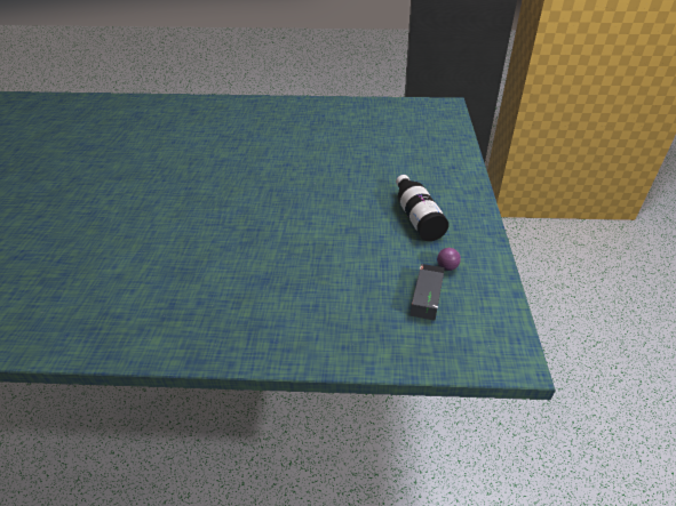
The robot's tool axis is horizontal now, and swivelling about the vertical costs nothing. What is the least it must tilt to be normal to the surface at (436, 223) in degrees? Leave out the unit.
1
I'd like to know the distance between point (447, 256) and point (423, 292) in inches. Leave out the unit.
4
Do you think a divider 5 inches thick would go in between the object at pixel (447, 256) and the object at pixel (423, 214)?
No
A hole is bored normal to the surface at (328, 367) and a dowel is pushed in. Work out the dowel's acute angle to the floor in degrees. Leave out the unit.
90
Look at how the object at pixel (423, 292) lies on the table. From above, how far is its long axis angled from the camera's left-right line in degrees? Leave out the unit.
74
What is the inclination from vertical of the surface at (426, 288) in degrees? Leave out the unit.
90
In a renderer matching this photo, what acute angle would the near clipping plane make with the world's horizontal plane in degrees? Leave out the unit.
49
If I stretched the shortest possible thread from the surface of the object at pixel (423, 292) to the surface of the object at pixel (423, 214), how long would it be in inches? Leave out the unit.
4
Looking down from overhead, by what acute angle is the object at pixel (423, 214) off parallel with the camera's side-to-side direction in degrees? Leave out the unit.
76
